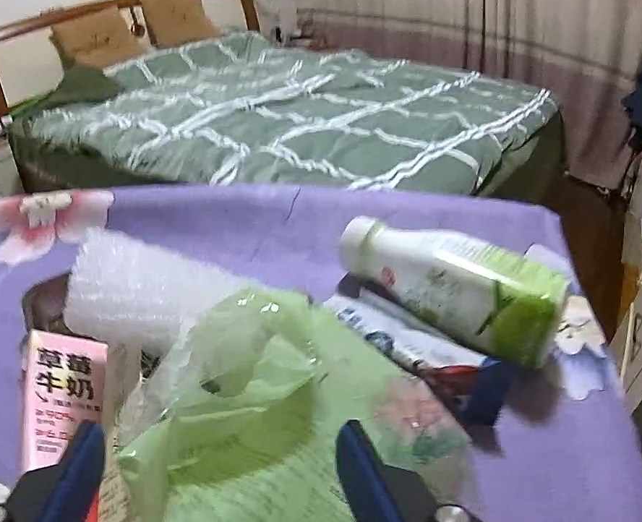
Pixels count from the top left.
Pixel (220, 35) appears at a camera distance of 2.384 m.
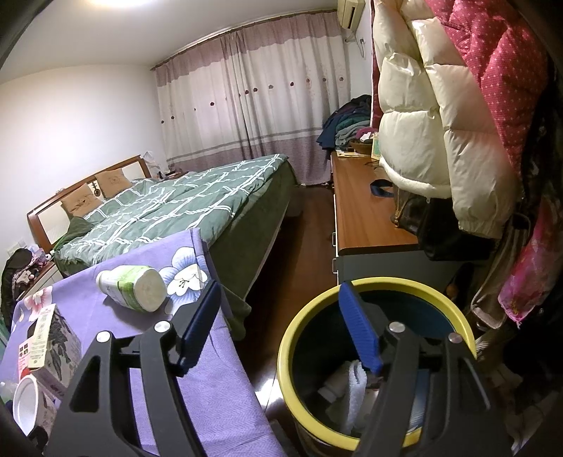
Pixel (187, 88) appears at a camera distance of 2.543 m.
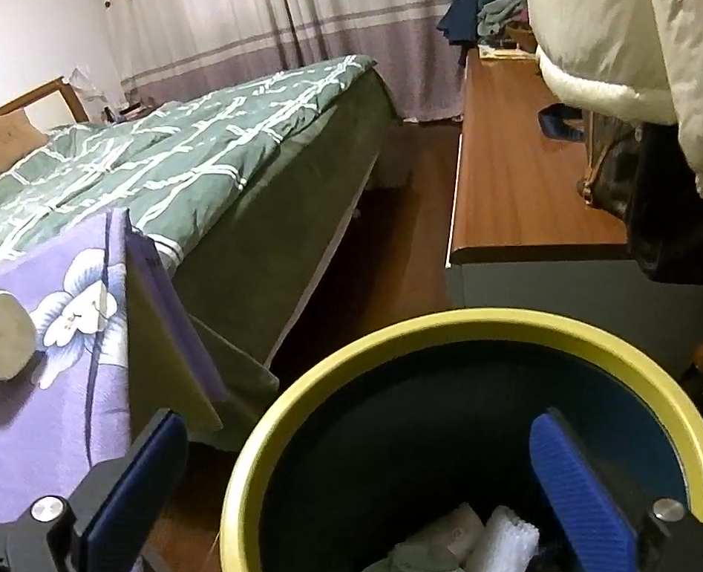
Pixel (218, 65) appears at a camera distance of 2.807 m.
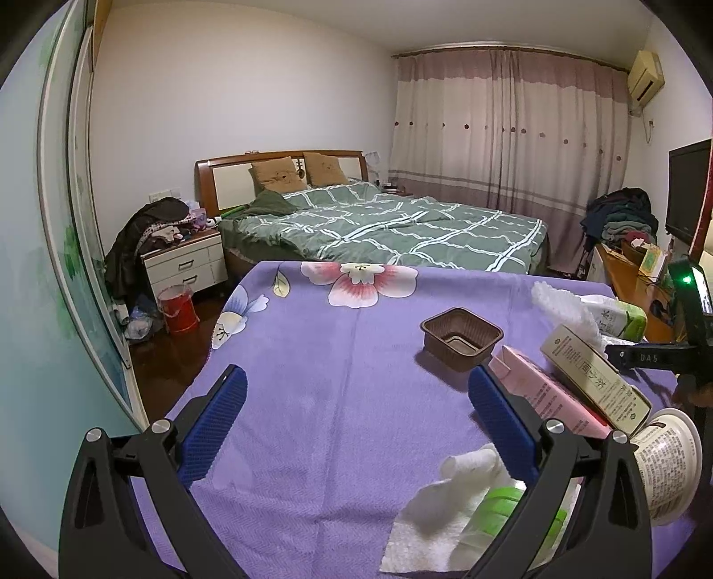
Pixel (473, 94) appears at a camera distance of 2.292 m.
